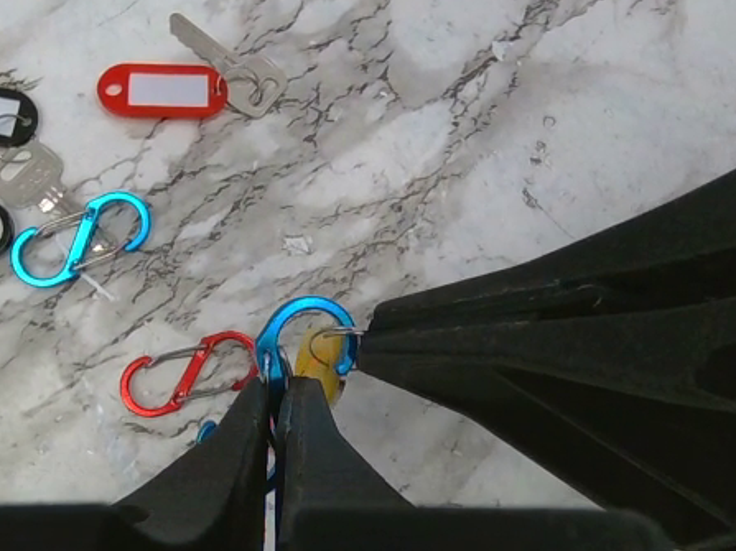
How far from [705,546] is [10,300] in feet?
0.720

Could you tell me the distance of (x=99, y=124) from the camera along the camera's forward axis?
0.239m

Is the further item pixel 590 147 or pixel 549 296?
pixel 590 147

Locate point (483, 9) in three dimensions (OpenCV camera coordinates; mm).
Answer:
(48, -113, 286)

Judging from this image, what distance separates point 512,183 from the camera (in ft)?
0.901

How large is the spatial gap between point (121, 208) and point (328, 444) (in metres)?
0.170

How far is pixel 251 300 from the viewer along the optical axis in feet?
0.791

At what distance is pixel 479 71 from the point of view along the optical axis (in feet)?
0.919

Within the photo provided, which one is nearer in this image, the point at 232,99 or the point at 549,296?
the point at 549,296

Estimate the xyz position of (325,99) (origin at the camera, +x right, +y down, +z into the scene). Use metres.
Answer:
(-0.018, -0.070, 0.262)

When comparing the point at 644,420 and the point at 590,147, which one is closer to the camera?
the point at 644,420

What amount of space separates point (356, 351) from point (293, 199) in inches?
4.52

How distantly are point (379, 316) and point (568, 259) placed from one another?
0.146 ft

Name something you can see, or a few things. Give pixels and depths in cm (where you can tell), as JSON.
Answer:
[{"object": "blue carabiner keyring", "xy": [303, 321]}, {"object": "red key tag", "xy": [162, 89], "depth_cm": 24.4}, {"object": "yellow key tag", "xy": [320, 359], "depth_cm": 15.3}, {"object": "red carabiner", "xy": [183, 375], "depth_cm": 22.6}]

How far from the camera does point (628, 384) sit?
0.331 ft

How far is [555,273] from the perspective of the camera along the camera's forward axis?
121mm

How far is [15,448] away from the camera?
8.37 inches

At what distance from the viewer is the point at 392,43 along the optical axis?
273 mm
